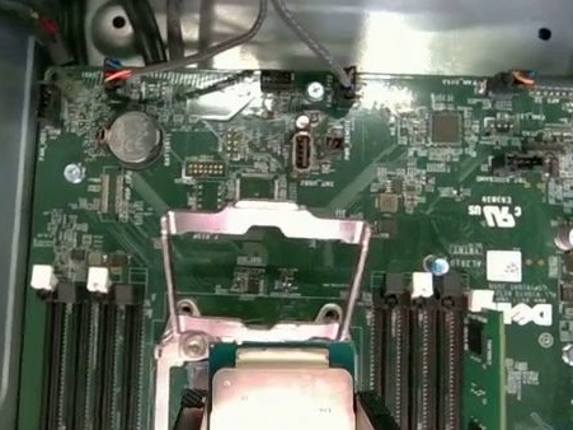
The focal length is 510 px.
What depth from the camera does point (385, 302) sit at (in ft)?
0.61

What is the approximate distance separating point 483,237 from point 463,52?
0.265 ft

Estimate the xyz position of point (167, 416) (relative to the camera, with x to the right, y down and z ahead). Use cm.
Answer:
(-4.5, 7.6, 18.9)

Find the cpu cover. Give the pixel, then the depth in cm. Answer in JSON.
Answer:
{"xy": [266, 215], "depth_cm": 14.5}

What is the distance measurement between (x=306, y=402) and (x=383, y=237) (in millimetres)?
74

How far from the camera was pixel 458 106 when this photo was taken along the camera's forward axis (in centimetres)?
20.5

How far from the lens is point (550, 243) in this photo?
0.667 ft

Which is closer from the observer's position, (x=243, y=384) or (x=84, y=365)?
(x=243, y=384)

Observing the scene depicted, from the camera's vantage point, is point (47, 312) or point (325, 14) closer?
point (47, 312)

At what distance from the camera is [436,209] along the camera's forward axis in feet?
0.66

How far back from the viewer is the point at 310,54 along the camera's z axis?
0.22 m

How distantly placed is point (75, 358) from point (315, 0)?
0.581 feet

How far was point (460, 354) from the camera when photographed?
19.2 cm

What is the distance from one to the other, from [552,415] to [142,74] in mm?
200

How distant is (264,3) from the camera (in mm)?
188

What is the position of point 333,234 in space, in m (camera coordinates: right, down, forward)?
(0.014, 0.006, 0.150)

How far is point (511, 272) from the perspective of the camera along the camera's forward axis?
20.2 cm

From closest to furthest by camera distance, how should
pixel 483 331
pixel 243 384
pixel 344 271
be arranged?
pixel 243 384
pixel 483 331
pixel 344 271
